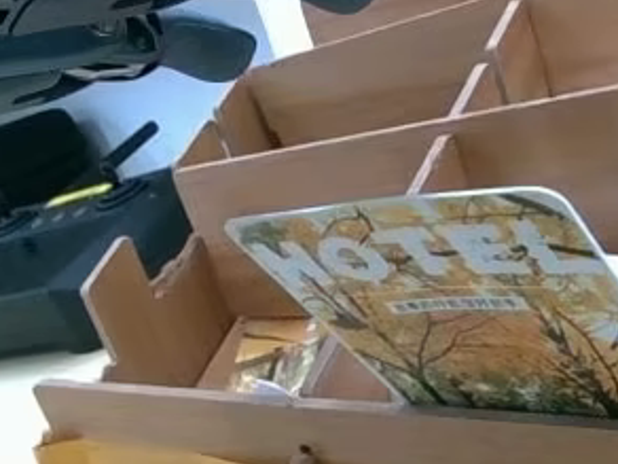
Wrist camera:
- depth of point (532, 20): 9 inches.
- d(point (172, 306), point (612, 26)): 6 inches.
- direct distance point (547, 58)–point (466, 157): 2 inches.
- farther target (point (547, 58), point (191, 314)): Point (191, 314).
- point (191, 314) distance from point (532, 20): 5 inches.
